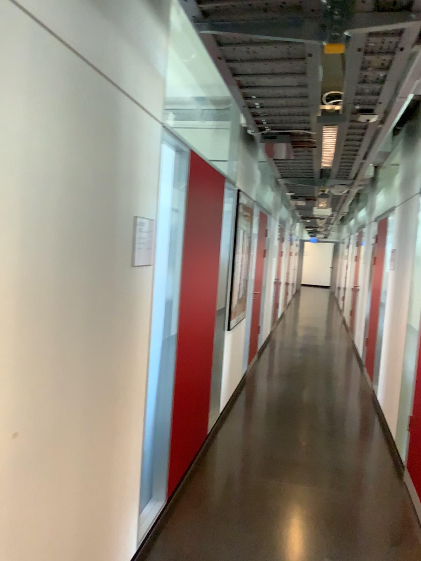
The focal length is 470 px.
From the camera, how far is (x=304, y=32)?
150cm

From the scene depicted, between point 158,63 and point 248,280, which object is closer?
point 158,63

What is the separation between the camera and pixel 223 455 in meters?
3.55

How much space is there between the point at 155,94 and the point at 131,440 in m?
1.53

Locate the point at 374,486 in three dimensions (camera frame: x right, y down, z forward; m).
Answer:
(1.15, 1.48, 3.25)

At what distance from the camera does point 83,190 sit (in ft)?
4.91

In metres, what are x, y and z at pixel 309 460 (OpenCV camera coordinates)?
(0.76, 1.42, 3.56)

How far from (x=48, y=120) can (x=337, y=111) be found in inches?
62.2

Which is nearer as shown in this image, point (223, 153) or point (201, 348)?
point (201, 348)

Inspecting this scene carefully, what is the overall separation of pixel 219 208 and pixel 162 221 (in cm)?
111

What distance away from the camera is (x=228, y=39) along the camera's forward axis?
5.23 feet

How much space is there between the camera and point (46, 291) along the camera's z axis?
52.8 inches

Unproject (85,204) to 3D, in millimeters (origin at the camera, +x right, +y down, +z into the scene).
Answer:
(-404, -229, 1519)

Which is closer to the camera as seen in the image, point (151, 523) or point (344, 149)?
point (151, 523)

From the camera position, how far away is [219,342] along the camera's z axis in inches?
152

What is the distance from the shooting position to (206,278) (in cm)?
332

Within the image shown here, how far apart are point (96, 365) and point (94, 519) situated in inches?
24.2

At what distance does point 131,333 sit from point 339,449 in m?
2.54

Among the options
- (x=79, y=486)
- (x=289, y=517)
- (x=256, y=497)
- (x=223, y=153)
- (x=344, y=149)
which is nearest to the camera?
(x=79, y=486)

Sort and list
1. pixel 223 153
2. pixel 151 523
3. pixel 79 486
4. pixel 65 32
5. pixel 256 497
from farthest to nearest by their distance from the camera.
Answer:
pixel 223 153 > pixel 256 497 > pixel 151 523 > pixel 79 486 > pixel 65 32

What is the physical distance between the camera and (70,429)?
5.06ft

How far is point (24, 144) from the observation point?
1.18 m

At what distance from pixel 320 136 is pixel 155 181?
1.24 meters
